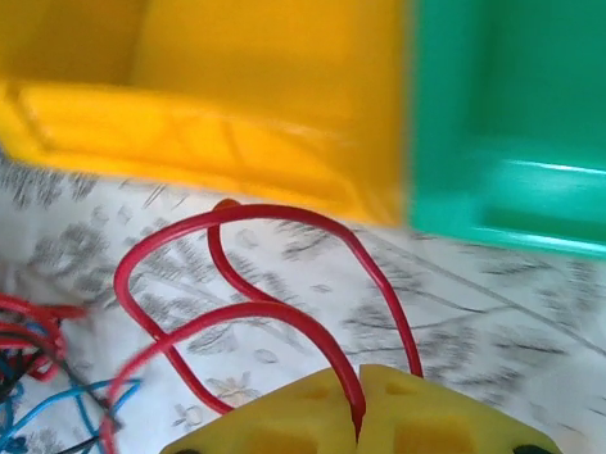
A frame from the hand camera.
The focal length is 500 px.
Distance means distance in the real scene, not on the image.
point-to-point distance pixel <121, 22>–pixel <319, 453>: 158 mm.
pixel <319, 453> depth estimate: 67 mm.
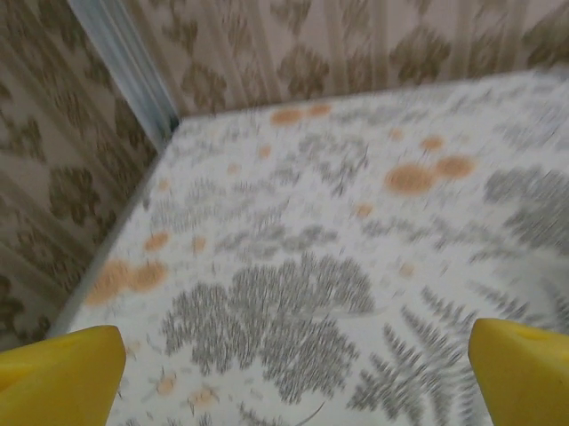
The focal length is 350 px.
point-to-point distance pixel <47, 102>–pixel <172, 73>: 170 mm.
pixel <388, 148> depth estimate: 340 mm.
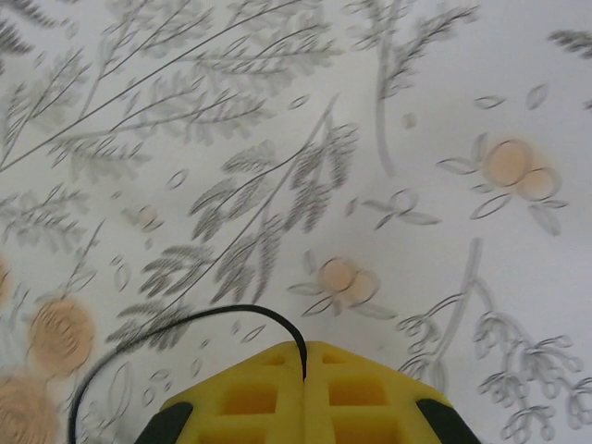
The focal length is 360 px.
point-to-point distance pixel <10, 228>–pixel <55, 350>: 49 mm.
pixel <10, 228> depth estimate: 135 mm.
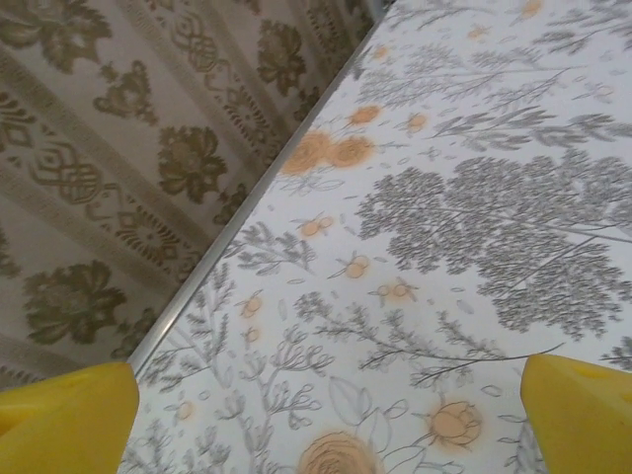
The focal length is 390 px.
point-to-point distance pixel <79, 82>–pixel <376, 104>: 209 mm.
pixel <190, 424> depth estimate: 208 mm.
